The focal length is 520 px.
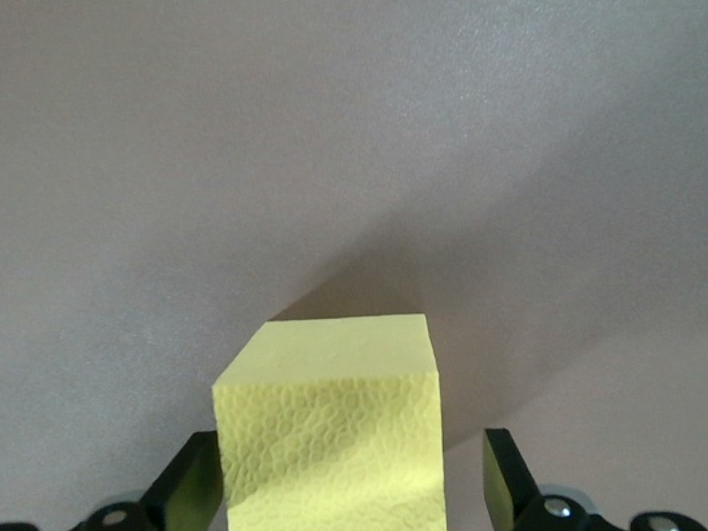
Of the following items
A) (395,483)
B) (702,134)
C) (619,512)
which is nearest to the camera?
(395,483)

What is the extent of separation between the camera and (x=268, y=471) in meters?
0.14

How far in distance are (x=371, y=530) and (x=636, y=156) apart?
15.2 centimetres

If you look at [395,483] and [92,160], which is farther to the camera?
[92,160]

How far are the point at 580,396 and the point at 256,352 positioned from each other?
0.12 metres

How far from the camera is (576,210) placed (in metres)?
0.18

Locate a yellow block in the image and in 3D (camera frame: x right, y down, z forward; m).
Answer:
(335, 450), at (-0.005, 0.049, 0.137)

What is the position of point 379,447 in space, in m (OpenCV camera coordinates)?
(0.007, 0.048, 0.136)

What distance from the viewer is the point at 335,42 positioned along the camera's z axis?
180 millimetres

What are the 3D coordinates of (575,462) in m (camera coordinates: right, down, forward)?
(0.087, 0.077, 0.198)

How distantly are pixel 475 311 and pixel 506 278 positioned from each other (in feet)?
0.06

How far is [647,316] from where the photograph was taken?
0.613ft

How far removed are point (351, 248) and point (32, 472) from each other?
158 millimetres

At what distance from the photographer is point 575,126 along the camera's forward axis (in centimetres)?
17.8

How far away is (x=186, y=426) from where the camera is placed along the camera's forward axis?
0.21 meters

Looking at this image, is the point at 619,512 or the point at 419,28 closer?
the point at 419,28

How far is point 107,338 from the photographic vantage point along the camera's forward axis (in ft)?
0.67

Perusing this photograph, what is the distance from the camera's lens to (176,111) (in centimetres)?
18.8
